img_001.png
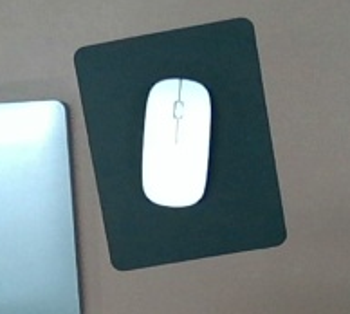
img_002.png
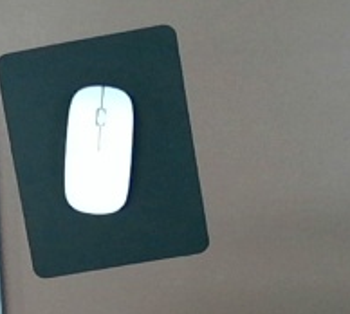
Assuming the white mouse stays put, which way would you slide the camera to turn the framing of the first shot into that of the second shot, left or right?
Right.

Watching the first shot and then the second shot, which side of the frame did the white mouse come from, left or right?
Right.

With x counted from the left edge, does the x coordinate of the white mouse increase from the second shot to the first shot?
Yes.

